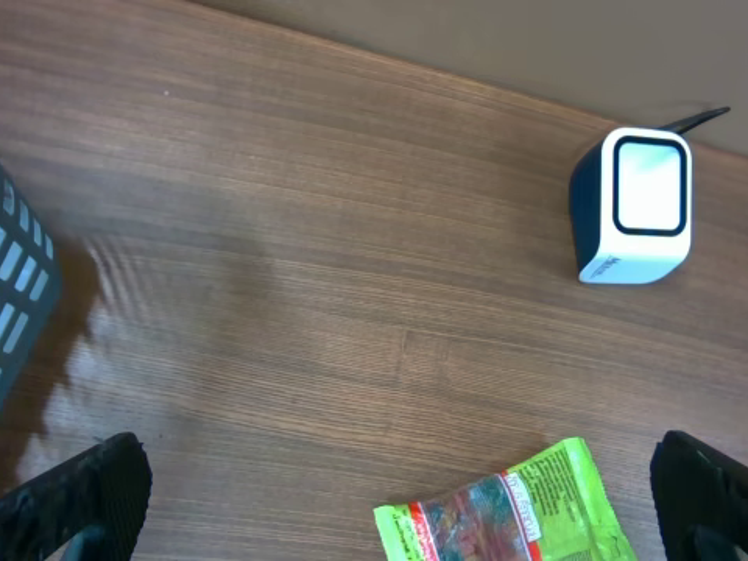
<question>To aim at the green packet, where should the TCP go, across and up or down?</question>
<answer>Move the gripper 100 mm right and 253 mm down.</answer>
